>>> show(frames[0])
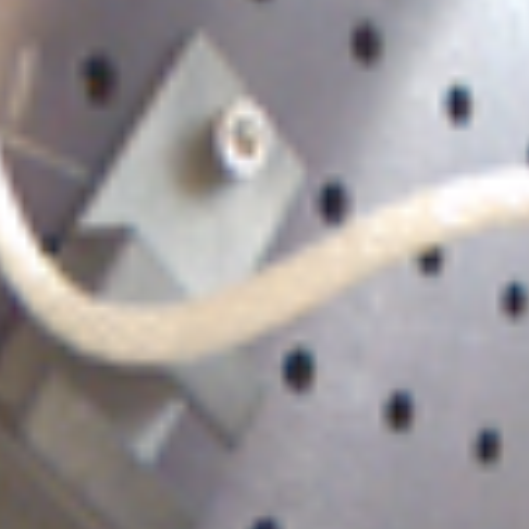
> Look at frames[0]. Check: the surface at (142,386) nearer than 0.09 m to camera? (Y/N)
N.
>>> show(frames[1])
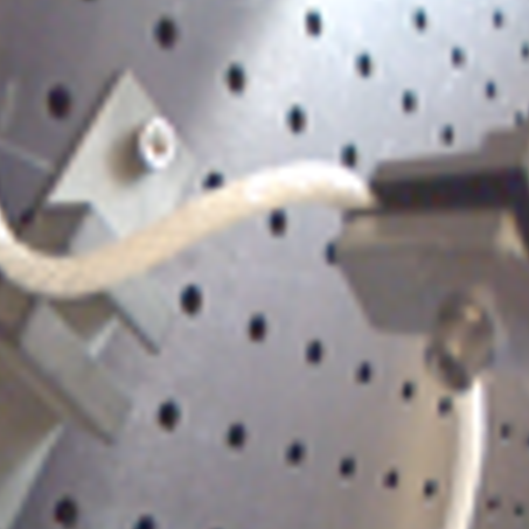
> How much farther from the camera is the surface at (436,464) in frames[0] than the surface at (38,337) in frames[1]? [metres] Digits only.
0.067
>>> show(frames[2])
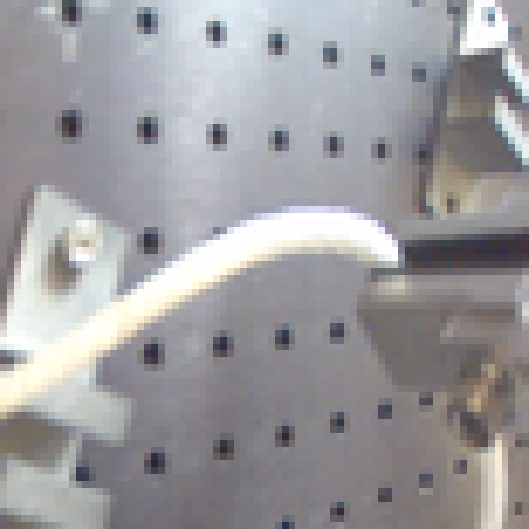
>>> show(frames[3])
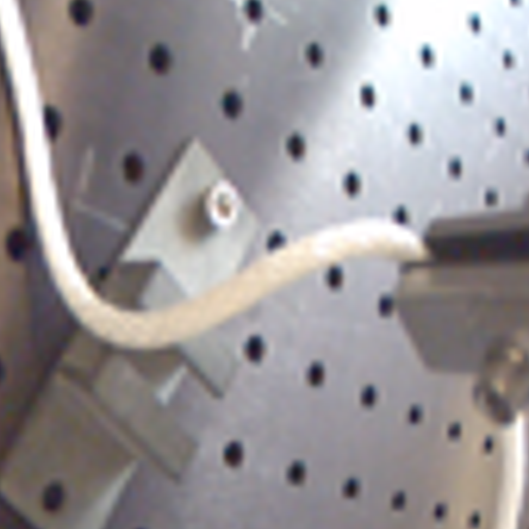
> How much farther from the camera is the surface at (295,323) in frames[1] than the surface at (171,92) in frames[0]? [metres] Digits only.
0.052
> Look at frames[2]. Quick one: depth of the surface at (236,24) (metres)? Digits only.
0.229
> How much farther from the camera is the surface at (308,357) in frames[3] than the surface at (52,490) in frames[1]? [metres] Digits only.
0.032
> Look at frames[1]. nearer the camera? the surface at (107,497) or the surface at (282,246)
surface at (107,497)
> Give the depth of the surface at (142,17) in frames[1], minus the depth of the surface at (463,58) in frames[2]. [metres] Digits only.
-0.109
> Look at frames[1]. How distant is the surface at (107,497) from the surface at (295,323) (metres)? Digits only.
0.072
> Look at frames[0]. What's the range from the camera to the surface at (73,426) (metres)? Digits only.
0.141
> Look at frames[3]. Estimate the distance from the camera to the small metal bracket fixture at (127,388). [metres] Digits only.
0.143
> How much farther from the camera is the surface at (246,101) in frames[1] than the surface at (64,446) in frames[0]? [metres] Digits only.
0.070
